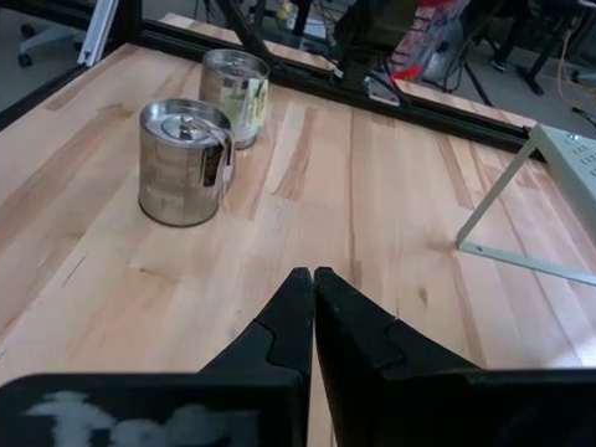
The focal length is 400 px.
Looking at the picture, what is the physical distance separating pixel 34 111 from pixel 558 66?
4.580 m

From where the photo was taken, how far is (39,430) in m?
0.034

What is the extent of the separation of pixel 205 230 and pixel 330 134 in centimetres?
27.1

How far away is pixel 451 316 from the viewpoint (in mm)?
374

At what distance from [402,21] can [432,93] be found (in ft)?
0.763

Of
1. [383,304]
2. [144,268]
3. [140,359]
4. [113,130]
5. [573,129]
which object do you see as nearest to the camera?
[140,359]

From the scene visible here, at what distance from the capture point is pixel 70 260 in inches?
12.23

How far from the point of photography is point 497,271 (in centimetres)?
44.1

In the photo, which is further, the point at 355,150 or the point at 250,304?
the point at 355,150

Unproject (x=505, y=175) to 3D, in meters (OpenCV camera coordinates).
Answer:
(0.196, -0.045, 0.388)

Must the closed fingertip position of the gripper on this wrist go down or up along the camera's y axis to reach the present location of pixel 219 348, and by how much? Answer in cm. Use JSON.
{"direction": "down", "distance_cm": 7.2}

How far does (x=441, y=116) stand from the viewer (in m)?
0.686

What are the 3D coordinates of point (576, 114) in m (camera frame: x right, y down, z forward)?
(2.416, -0.942, 3.580)

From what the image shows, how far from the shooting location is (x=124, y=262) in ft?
1.058

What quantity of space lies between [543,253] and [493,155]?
0.723 feet

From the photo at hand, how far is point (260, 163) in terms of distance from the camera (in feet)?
1.560

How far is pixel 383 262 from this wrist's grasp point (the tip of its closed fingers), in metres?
0.304

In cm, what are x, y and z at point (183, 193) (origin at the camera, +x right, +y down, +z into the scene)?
(-9.8, -2.6, 34.3)

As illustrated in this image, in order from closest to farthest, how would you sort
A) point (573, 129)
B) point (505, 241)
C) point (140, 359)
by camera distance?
1. point (140, 359)
2. point (505, 241)
3. point (573, 129)

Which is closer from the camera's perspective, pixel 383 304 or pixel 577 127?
pixel 383 304

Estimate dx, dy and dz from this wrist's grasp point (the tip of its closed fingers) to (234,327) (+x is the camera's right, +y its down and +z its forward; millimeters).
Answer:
(-55, 60, 198)

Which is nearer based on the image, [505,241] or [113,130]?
[113,130]

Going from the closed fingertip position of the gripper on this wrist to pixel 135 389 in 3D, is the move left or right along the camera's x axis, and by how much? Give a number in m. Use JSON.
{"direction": "left", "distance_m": 0.020}

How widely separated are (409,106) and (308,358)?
67.3cm

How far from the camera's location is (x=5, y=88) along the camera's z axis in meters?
1.851

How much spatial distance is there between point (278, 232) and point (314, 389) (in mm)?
156

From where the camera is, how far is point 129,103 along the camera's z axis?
498mm
